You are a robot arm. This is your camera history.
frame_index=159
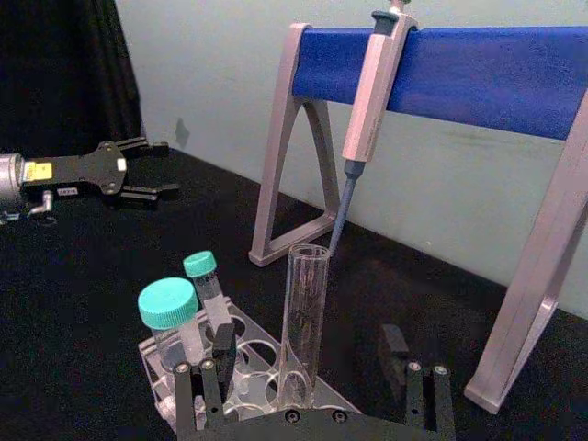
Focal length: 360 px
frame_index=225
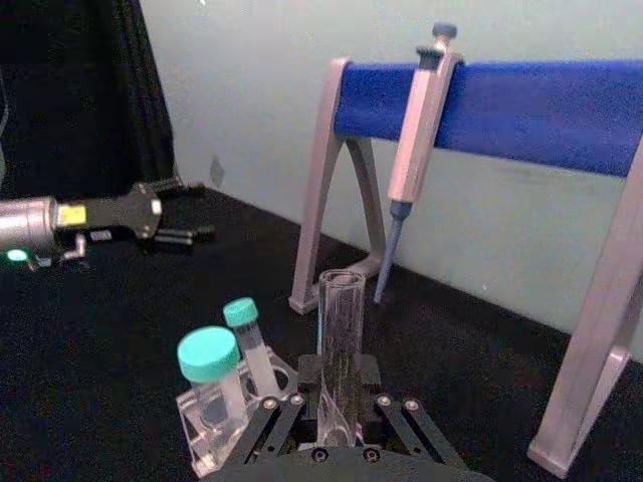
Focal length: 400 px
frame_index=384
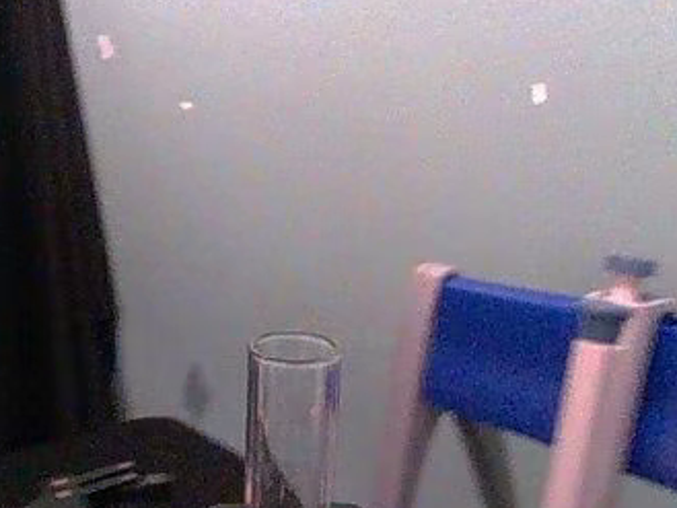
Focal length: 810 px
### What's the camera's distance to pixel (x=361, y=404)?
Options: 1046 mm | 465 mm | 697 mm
697 mm

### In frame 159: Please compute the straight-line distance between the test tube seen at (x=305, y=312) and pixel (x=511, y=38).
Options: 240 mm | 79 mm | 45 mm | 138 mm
240 mm

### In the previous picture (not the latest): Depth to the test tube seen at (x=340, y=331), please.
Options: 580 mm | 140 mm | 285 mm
140 mm

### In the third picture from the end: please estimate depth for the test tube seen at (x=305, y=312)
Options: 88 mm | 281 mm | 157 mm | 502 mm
157 mm

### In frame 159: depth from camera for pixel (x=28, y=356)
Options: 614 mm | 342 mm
342 mm

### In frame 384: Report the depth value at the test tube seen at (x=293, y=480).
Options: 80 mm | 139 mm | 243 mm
139 mm

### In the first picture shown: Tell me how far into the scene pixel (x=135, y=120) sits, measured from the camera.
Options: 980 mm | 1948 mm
980 mm

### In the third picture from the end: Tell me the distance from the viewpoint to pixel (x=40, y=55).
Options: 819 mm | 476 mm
819 mm

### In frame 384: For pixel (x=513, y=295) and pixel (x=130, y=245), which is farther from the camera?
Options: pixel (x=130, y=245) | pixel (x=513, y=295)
pixel (x=130, y=245)

